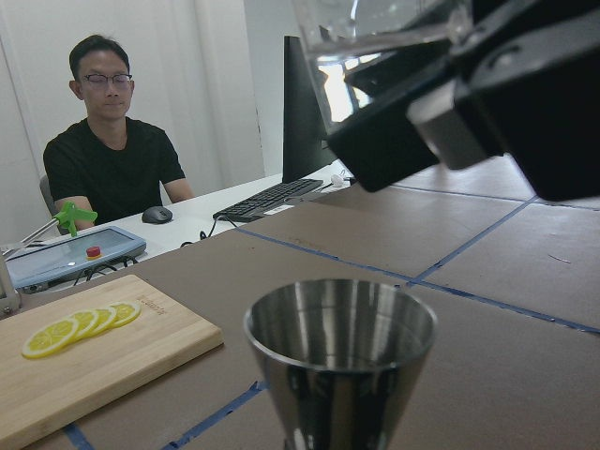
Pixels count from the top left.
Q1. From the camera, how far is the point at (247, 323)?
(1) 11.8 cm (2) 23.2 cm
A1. (1)

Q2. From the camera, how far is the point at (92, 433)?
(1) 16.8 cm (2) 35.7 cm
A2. (2)

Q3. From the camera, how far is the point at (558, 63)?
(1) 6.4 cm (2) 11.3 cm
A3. (1)

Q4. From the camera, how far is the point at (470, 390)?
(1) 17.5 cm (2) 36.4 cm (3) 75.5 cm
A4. (2)

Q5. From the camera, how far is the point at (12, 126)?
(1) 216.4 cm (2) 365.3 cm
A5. (1)

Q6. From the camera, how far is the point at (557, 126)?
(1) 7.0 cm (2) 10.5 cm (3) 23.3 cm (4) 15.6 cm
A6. (1)

